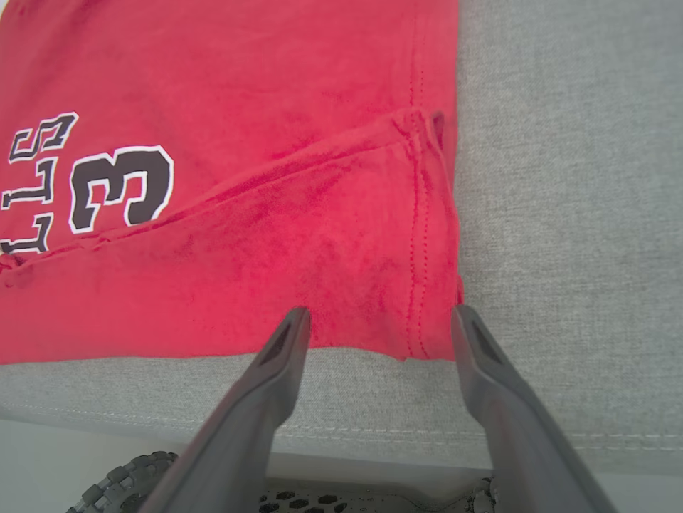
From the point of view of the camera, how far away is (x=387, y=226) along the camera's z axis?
12.7cm

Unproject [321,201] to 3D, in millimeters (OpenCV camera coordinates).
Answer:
(-8, -22, 142)

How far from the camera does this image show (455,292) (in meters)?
0.117

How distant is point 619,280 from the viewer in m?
0.105

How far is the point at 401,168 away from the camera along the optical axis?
0.419 feet

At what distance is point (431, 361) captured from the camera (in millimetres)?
126

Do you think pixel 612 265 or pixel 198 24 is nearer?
pixel 612 265

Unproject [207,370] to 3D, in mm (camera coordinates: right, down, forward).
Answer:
(-65, 56, 174)

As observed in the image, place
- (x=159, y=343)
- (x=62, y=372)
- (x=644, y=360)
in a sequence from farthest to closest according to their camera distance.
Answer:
(x=62, y=372) → (x=159, y=343) → (x=644, y=360)

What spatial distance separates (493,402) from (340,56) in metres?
0.141

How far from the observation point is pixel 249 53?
0.550ft

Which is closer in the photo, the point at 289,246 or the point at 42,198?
the point at 289,246

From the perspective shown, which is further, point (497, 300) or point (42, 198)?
point (42, 198)

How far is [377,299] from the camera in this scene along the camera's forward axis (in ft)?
0.423

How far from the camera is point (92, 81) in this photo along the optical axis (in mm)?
213

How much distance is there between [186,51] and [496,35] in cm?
14.4

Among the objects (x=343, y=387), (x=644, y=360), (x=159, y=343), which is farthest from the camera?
(x=159, y=343)

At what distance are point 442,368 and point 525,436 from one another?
0.067 meters

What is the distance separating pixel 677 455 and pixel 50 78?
36.0cm

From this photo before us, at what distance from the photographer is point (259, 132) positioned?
0.156 meters

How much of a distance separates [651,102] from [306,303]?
0.465 feet

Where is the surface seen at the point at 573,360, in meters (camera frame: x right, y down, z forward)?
(0.078, 0.035, 0.108)

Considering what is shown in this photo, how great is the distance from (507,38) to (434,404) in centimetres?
14.0
